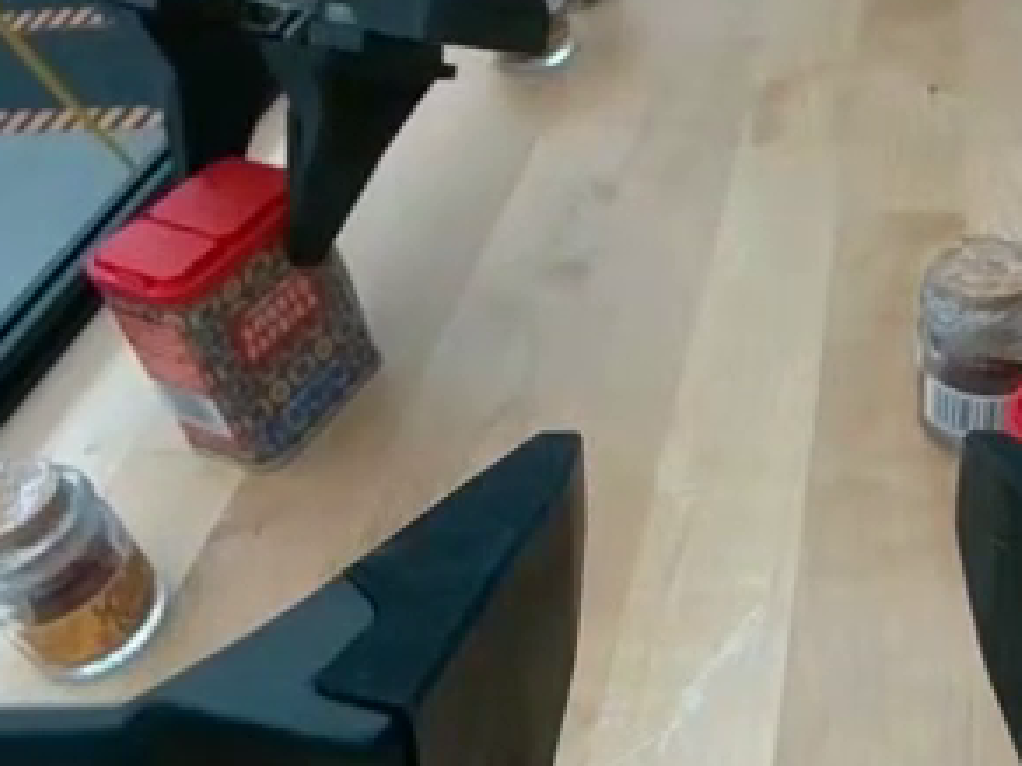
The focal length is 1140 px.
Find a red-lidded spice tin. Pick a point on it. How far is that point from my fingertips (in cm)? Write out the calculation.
Where the fingertips would meet: at (769, 499), depth ≈ 11.0 cm
Red-lidded spice tin: at (246, 323), depth ≈ 35.6 cm
Forward = object depth − fingertip depth = 35.6 − 11.0 = 24.6 cm
Right of the fingertips ≈ -14.1 cm
Down from the fingertips ≈ -1.2 cm
Straight-line distance = √(forward² + right² + down²) = √(24.6² + (-14.1)² + (-1.2)²) = 28.4 cm
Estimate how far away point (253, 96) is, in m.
0.39
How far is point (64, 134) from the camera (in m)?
2.51
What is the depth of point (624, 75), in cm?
55.3
